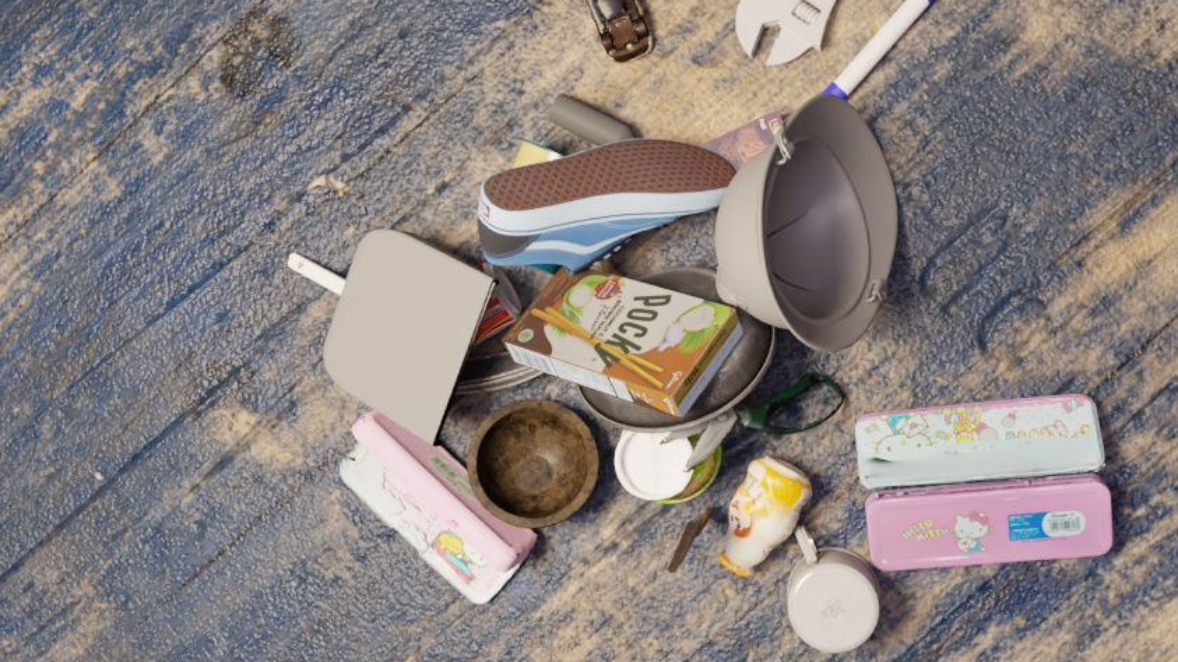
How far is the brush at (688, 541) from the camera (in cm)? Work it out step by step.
Edge pixels: (708, 506), (667, 570)
True span across the view ≈ 6.7 cm
Span in pixels = √((708 - 667)² + (570 - 506)²) = 76 px
Focal length ≈ 1280 px
Depth = focal length · true span / span in pixels = 1280 · 6.7 / 76 = 112.8 cm
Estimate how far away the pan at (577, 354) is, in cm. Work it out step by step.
Edge pixels: (501, 340), (775, 340)
True span across the view ≈ 25.1 cm
Span in pixels = 775 - 501 = 274 px
Depth = focal length · true span / span in pixels = 1280 · 25.1 / 274 = 117.3 cm
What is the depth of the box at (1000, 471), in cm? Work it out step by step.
Edge pixels: (861, 484), (1103, 463)
True span across the view ≈ 21.8 cm
Span in pixels = √((1103 - 861)² + (484 - 463)²) = 243 px
Depth = focal length · true span / span in pixels = 1280 · 21.8 / 243 = 114.8 cm
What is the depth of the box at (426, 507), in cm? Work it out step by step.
Edge pixels: (352, 426), (512, 576)
True span across the view ≈ 20.8 cm
Span in pixels = √((512 - 352)² + (576 - 426)²) = 219 px
Depth = focal length · true span / span in pixels = 1280 · 20.8 / 219 = 121.6 cm
